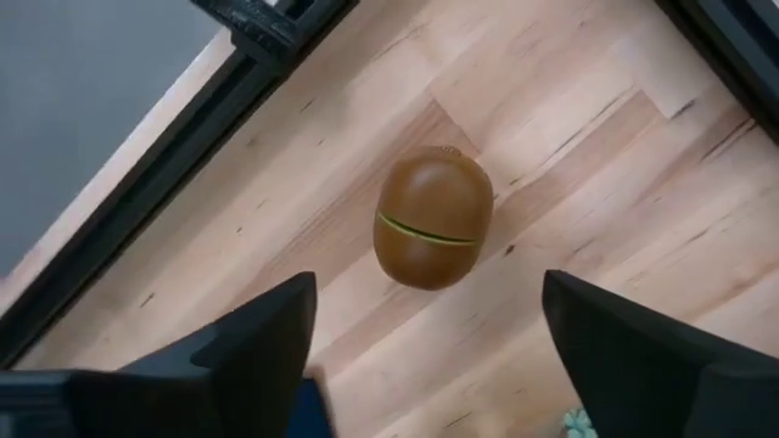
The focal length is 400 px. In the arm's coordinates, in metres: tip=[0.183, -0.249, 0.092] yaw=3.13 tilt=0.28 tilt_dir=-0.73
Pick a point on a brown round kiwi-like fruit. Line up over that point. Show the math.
Brown round kiwi-like fruit: pixel (433, 212)
Where the gripper would land: (451, 241)
Offset right in the picture ≈ -0.007 m
Offset up in the picture ≈ 0.012 m
Picture right, in the arm's axes = (cos(yaw), sin(yaw)) = (cos(3.13), sin(3.13)) = (-1.000, 0.012)
Picture up, in the arm's axes = (-sin(yaw), cos(yaw)) = (-0.012, -1.000)
Move = offset right × picture right + offset up × picture up = -0.007 × (-1.000, 0.012) + 0.012 × (-0.012, -1.000) = (0.007, -0.012) m
New position = tip + move = (0.183, -0.249) + (0.007, -0.012) = (0.190, -0.261) m
Distance to move = √(0.007² + (-0.012)²) = 0.014 m
Lined up to begin with (within 0.02 m)? 0.014 < 0.02, so yes
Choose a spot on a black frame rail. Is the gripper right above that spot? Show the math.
Black frame rail: pixel (280, 31)
Where the gripper would land: (451, 241)
Offset right in the picture ≈ -0.081 m
Offset up in the picture ≈ 0.091 m
Picture right, in the arm's axes = (cos(yaw), sin(yaw)) = (cos(3.13), sin(3.13)) = (-1.000, 0.012)
Picture up, in the arm's axes = (-sin(yaw), cos(yaw)) = (-0.012, -1.000)
Move = offset right × picture right + offset up × picture up = -0.081 × (-1.000, 0.012) + 0.091 × (-0.012, -1.000) = (0.080, -0.092) m
New position = tip + move = (0.183, -0.249) + (0.080, -0.092) = (0.263, -0.341) m
Distance to move = √(0.080² + (-0.092)²) = 0.122 m
Lined up (within 0.02 m)? 0.122 ≥ 0.02, so no
